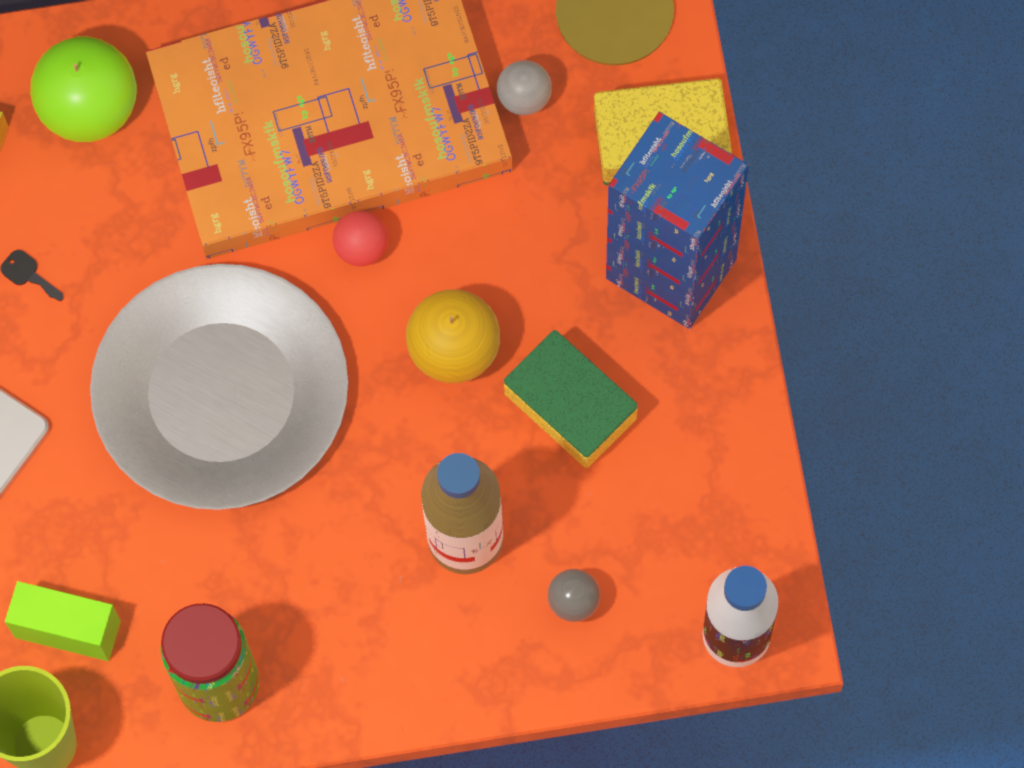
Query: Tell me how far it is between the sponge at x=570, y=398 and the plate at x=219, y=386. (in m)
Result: ~0.27 m
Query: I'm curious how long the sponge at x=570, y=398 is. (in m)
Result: ~0.09 m
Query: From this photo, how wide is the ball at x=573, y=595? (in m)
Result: ~0.04 m
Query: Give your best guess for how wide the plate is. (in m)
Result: ~0.19 m
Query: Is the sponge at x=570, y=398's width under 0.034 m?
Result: No
